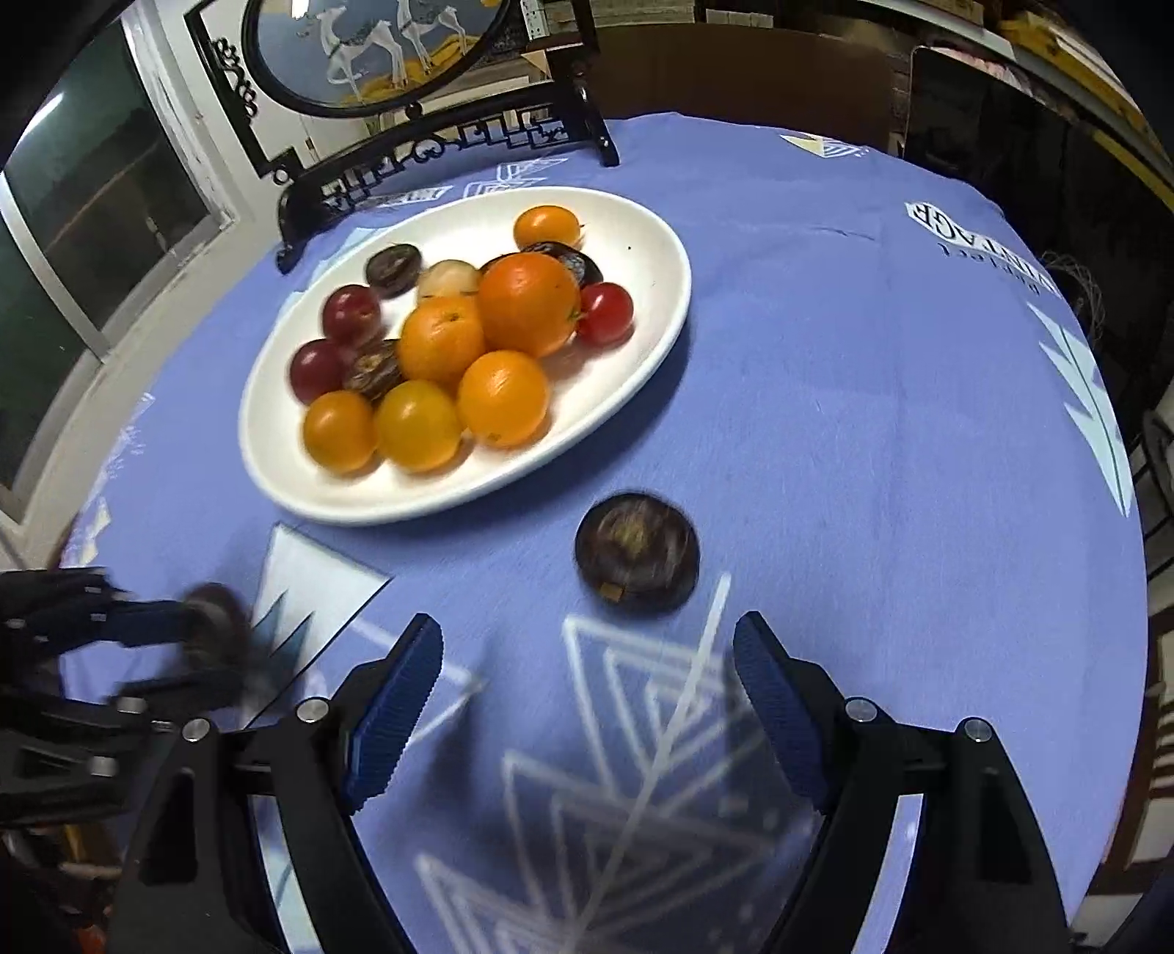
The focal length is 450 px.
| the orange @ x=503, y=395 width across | 3.5 centimetres |
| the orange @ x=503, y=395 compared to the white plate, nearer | The orange |
